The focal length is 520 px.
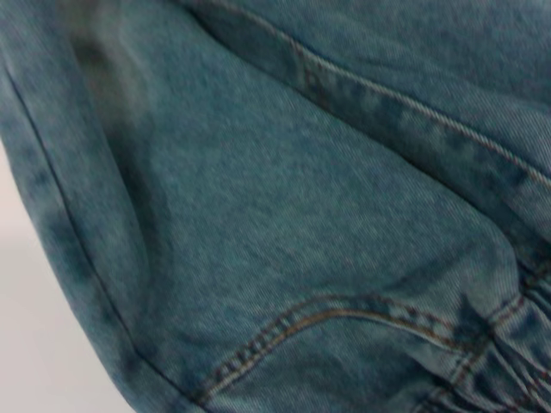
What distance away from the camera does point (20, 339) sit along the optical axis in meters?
0.274

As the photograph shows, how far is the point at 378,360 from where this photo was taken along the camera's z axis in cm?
24.2

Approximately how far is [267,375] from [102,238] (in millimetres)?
105

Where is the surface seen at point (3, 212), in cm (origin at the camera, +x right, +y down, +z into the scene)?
(-15.6, 0.3, 29.5)

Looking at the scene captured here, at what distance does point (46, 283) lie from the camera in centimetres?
27.9

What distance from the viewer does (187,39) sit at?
0.277m

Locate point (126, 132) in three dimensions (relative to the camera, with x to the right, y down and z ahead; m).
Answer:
(-0.084, -0.041, 0.284)

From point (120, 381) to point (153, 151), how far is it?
0.118 meters

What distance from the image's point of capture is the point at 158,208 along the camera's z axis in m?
0.277

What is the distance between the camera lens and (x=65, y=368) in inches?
10.36

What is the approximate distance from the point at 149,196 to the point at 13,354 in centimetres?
10.7

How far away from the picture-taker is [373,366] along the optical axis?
242mm

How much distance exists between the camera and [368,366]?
0.794ft

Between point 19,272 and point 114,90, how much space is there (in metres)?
0.111

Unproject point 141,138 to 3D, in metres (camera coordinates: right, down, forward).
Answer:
(-0.076, -0.037, 0.283)

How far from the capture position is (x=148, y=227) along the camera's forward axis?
0.276 metres
